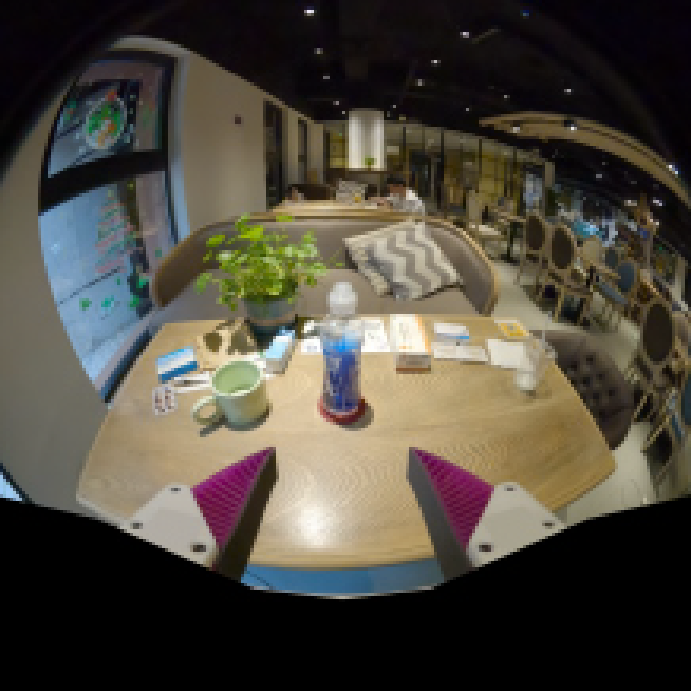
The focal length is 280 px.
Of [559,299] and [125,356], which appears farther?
[559,299]

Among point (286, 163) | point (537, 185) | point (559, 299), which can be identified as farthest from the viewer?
point (537, 185)

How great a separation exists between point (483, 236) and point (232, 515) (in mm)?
4391

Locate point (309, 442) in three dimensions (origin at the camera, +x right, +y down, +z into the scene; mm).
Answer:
(-62, 165, 451)

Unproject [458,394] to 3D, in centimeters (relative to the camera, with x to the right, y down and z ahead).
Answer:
(23.6, 10.3, 54.2)

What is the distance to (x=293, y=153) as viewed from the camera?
3.936 metres

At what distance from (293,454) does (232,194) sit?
2.663 meters

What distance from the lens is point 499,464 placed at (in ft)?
1.312

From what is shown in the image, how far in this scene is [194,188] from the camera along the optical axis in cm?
155.8

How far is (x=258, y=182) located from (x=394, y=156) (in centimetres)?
372.2

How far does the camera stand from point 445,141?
4.664m

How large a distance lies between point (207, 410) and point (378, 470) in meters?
0.343

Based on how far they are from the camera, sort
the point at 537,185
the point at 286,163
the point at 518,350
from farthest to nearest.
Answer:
the point at 537,185
the point at 286,163
the point at 518,350

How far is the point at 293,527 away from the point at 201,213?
7.089ft

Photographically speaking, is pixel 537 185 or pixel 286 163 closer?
pixel 286 163

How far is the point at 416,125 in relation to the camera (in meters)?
4.494

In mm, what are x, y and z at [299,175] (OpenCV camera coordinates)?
(-862, -3199, 4464)

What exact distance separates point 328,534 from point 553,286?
149.04 inches

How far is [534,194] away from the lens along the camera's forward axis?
492.1cm

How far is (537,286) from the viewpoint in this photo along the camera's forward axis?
2.770m

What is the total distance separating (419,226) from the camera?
1429 millimetres

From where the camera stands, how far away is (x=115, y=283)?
1065 mm

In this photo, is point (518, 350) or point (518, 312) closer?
point (518, 350)
